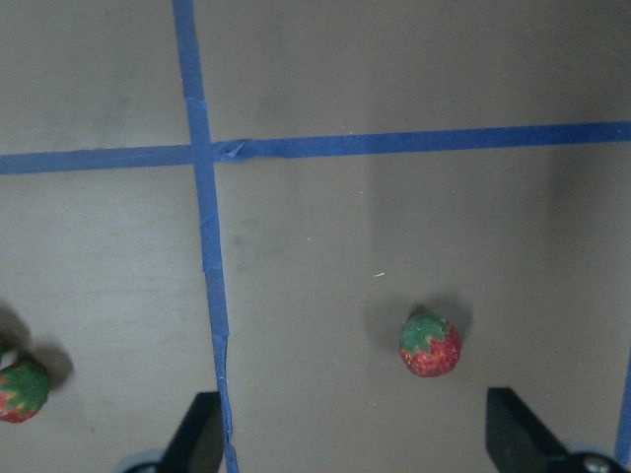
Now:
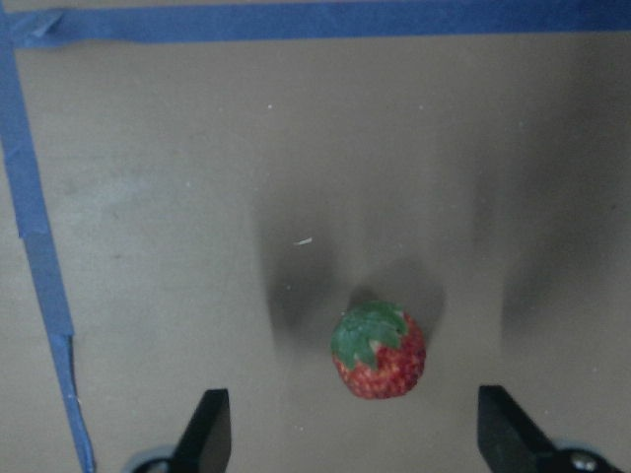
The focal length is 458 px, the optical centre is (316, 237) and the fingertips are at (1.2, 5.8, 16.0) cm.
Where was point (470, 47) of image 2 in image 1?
[484, 156]
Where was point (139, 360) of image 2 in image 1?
[270, 353]
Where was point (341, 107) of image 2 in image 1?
[404, 192]
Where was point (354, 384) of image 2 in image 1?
[415, 365]
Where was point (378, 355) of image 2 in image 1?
[431, 345]
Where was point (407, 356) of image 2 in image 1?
[449, 346]
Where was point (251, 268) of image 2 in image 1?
[346, 292]
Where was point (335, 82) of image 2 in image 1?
[400, 177]
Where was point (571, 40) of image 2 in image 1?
[547, 150]
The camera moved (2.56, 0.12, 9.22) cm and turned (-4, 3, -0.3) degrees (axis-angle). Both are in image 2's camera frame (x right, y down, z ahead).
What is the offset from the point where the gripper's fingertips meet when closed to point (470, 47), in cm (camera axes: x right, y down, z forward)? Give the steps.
In image 1: (484, 156)
Lens distortion: small
Without the rotation = (484, 156) rotated by (4, -3, 0.3) degrees = (460, 125)
Shift in y = 125 - 47 = 78 px
Pixels from centre = 125 - 237 = -112 px
Depth = (focal length * move down - pixels from centre * move ahead) / shift = (458 * 0.12 - (-112) * 9.22) / 78 = (54.96 - (-1032.64)) / 78 = 1087.6 / 78 = 13.9 cm
Right of the camera = (x - centre x) * depth / focal length = (470 - 316) * 13.9 / 458 = 4.7 cm
Down from the camera = (y - centre y) * depth / focal length = (47 - 237) * 13.9 / 458 = -5.8 cm
From the fingertips = (right, down, depth) - fingertips = (4.7, -5.8, 13.9) - (1.2, 5.8, 16.0) = (3.5, -11.6, -2.1) cm
Is that point where the fingertips would close? no
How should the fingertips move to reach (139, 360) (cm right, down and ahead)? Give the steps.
In image 1: (270, 353)
Lens distortion: small
Without the rotation = (270, 353) rotated by (4, -3, 0.3) degrees = (246, 320)
Shift in x = 246 - 139 = 107 px
Pixels from centre = 246 - 316 = -70 px
Depth = (focal length * move right - pixels from centre * move ahead) / shift = (458 * 2.56 - (-70) * 9.22) / 107 = (1172.48 - (-645.4)) / 107 = 1817.88 / 107 = 17.0 cm
Right of the camera = (x - centre x) * depth / focal length = (139 - 316) * 17.0 / 458 = -6.6 cm
Down from the camera = (y - centre y) * depth / focal length = (360 - 237) * 17.0 / 458 = 4.6 cm
From the fingertips = (right, down, depth) - fingertips = (-6.6, 4.6, 17.0) - (1.2, 5.8, 16.0) = (-7.8, -1.2, 1.0) cm
Is that point where the fingertips would close? no
